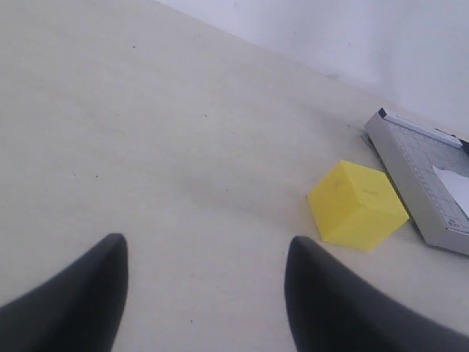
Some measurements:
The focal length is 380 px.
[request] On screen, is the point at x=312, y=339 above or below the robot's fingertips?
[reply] The point at x=312, y=339 appears below the robot's fingertips in the shot.
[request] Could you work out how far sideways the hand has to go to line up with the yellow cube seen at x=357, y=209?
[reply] For the yellow cube seen at x=357, y=209: 13.9 centimeters right.
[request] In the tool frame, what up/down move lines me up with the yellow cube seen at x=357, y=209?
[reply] In the gripper's own frame, the vertical correction needed to align with the yellow cube seen at x=357, y=209 is 8.4 centimeters down.
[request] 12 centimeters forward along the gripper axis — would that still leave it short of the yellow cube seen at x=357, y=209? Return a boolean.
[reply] true
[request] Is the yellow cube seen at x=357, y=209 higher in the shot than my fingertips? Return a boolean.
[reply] True.
